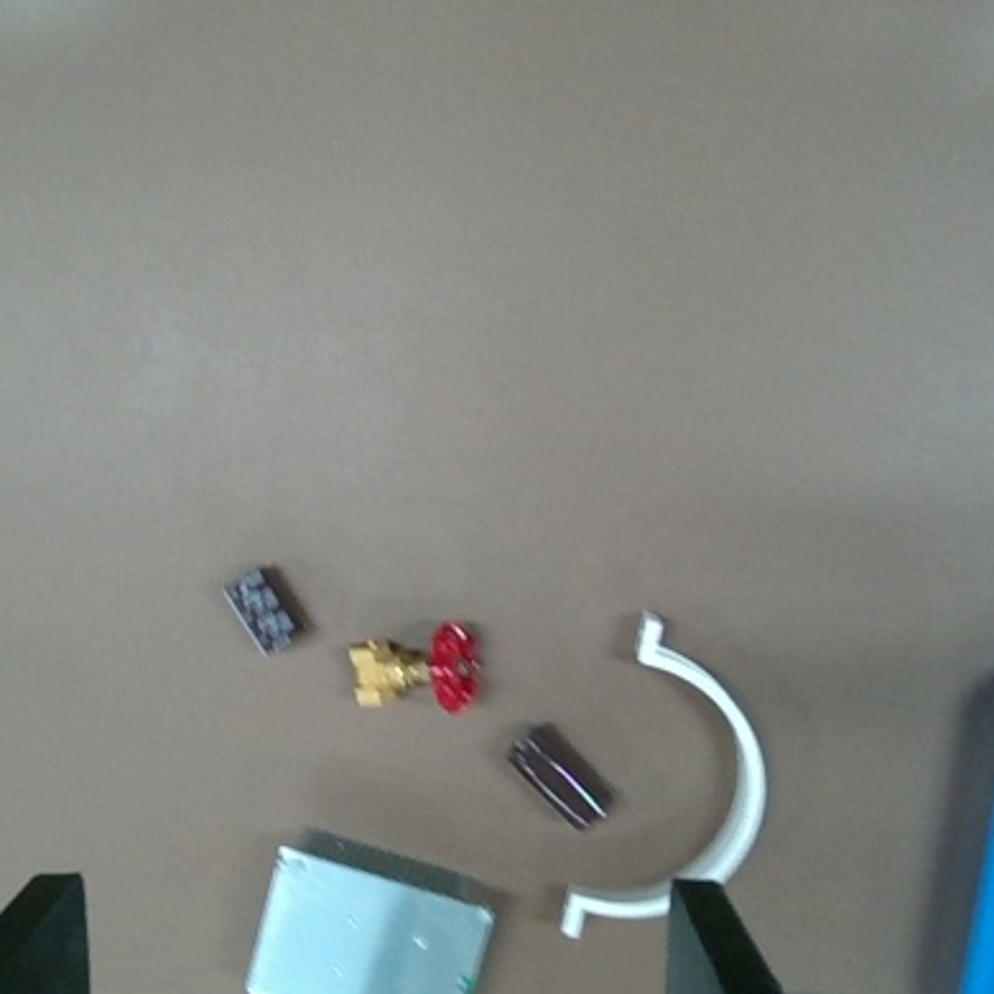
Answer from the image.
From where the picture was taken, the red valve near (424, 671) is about 581 mm away.
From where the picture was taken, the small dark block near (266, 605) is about 581 mm away.
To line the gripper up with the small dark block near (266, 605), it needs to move 92 mm left.
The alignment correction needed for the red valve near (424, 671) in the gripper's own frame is 1 mm right and 40 mm down.
